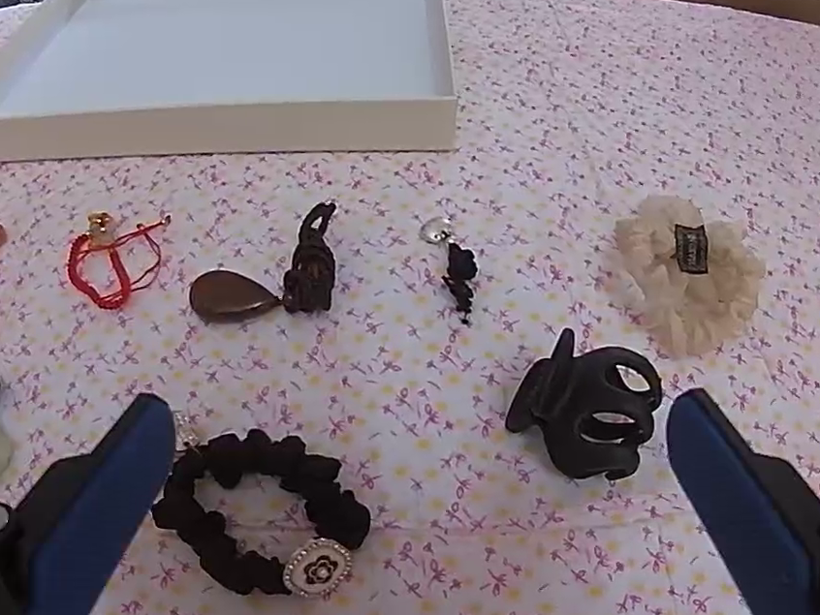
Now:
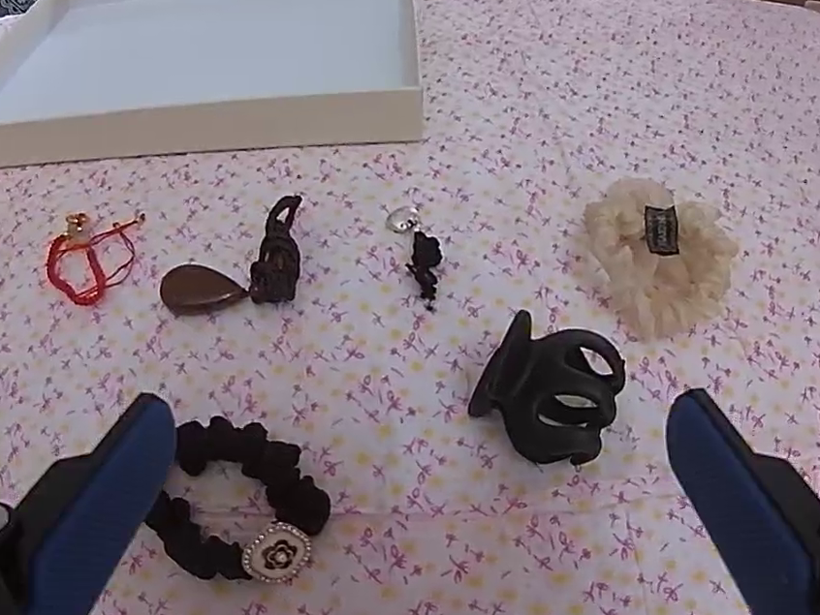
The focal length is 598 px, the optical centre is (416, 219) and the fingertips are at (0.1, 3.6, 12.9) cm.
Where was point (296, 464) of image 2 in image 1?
[335, 478]
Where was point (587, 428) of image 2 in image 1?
[624, 444]
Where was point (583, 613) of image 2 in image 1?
out of view
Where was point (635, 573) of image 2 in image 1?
[666, 586]
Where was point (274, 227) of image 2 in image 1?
[308, 235]
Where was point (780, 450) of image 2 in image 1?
[799, 462]
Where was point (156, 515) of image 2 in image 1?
[191, 529]
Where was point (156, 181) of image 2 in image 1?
[182, 181]
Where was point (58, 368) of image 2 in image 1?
[82, 373]
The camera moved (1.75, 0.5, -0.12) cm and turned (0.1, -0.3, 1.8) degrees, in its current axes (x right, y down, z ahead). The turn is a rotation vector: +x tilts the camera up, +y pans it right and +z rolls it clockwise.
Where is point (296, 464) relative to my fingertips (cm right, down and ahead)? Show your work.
In image 1: (335, 478)
Lens distortion: too large to triangulate
Depth ~ 18.5 cm
Right of the camera ~ -4.0 cm
Down from the camera ~ 8.2 cm
Offset = (right, down, depth) - fingertips = (-4.0, 8.2, 18.5) - (0.1, 3.6, 12.9) = (-4.1, 4.6, 5.6) cm
Between the fingers? no
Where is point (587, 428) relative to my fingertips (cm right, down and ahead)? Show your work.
In image 1: (624, 444)
Lens distortion: too large to triangulate
Depth ~ 17.8 cm
Right of the camera ~ 5.5 cm
Down from the camera ~ 6.7 cm
Offset = (right, down, depth) - fingertips = (5.5, 6.7, 17.8) - (0.1, 3.6, 12.9) = (5.4, 3.1, 4.9) cm
Between the fingers? no
